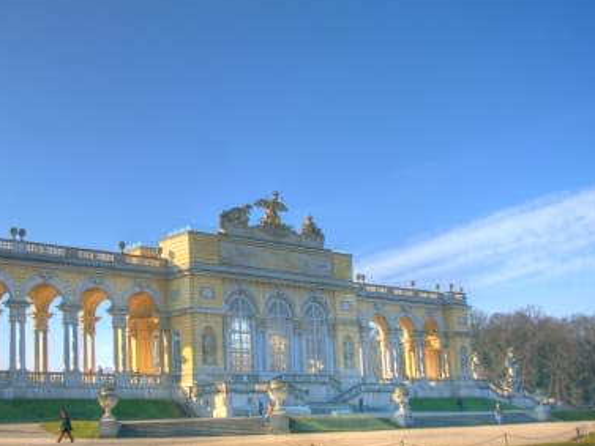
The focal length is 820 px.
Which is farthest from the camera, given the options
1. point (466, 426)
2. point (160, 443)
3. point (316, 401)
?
point (316, 401)

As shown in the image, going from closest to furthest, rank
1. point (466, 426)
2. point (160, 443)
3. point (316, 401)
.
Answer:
point (160, 443) < point (466, 426) < point (316, 401)

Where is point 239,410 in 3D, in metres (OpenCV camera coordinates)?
(-3.42, 11.04, 47.49)

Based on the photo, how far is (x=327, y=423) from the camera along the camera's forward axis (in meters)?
40.3

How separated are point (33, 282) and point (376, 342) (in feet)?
133

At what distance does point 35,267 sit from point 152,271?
870cm

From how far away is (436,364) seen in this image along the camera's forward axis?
77.6 m

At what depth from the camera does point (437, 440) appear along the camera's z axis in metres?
30.2

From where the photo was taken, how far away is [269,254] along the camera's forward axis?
5945 centimetres

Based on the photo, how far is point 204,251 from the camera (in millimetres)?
54901

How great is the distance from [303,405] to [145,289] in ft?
43.9

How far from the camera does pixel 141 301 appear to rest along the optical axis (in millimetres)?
55843

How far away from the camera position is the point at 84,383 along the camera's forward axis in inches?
1876

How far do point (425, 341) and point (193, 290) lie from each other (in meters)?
30.4

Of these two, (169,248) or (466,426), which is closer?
(466,426)

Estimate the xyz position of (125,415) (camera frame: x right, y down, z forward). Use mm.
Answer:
(-9632, 10817, 44855)

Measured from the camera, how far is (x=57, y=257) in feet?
162

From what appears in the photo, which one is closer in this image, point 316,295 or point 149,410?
point 149,410

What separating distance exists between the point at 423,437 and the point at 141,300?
1123 inches

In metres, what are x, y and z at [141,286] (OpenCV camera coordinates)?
(-10.41, 4.22, 53.69)

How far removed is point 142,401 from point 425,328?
3428 cm

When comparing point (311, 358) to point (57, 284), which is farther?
point (311, 358)

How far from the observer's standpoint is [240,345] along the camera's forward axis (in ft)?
185
